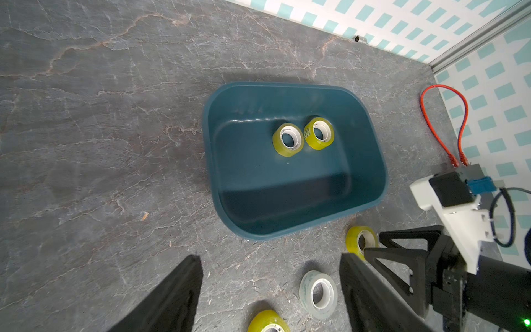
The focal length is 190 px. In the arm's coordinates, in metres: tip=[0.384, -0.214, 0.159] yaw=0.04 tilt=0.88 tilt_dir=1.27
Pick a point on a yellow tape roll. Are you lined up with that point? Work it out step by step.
Yellow tape roll: pixel (358, 231)
Where the gripper would land if it went straight down: (222, 247)
Gap right in the image: about 0.203 m
Gap up in the image: about 0.017 m
Image right, in the arm's axes = (cos(yaw), sin(yaw)) = (cos(0.04), sin(0.04)) = (0.999, 0.040)
Image up, in the arm's axes = (-sin(yaw), cos(yaw)) = (-0.040, 0.999)
Move = gap right * image right + gap up * image up = 0.203 * (0.999, 0.040) + 0.017 * (-0.040, 0.999) = (0.202, 0.025) m
New position = tip + move = (0.384, -0.214) + (0.202, 0.025) = (0.586, -0.189) m
Distance to move = sqrt(0.202^2 + 0.025^2) = 0.204 m
Lined up (within 0.02 m)? 0.204 >= 0.02, so no
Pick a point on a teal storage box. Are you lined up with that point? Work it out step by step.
Teal storage box: pixel (275, 195)
Where the gripper would land if it went straight down: (222, 247)
Gap right in the image: about 0.069 m
Gap up in the image: about 0.062 m
Image right, in the arm's axes = (cos(yaw), sin(yaw)) = (cos(0.04), sin(0.04)) = (0.999, 0.040)
Image up, in the arm's axes = (-sin(yaw), cos(yaw)) = (-0.040, 0.999)
Move = gap right * image right + gap up * image up = 0.069 * (0.999, 0.040) + 0.062 * (-0.040, 0.999) = (0.066, 0.065) m
New position = tip + move = (0.384, -0.214) + (0.066, 0.065) = (0.450, -0.149) m
Distance to move = sqrt(0.066^2 + 0.065^2) = 0.093 m
Lined up (within 0.02 m)? 0.093 >= 0.02, so no
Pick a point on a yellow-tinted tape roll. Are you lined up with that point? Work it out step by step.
Yellow-tinted tape roll: pixel (319, 122)
Where the gripper would land if it went straight down: (222, 247)
Gap right in the image: about 0.143 m
Gap up in the image: about 0.177 m
Image right, in the arm's axes = (cos(yaw), sin(yaw)) = (cos(0.04), sin(0.04)) = (0.999, 0.040)
Image up, in the arm's axes = (-sin(yaw), cos(yaw)) = (-0.040, 0.999)
Move = gap right * image right + gap up * image up = 0.143 * (0.999, 0.040) + 0.177 * (-0.040, 0.999) = (0.136, 0.183) m
New position = tip + move = (0.384, -0.214) + (0.136, 0.183) = (0.520, -0.031) m
Distance to move = sqrt(0.136^2 + 0.183^2) = 0.228 m
Lined up (within 0.02 m)? 0.228 >= 0.02, so no
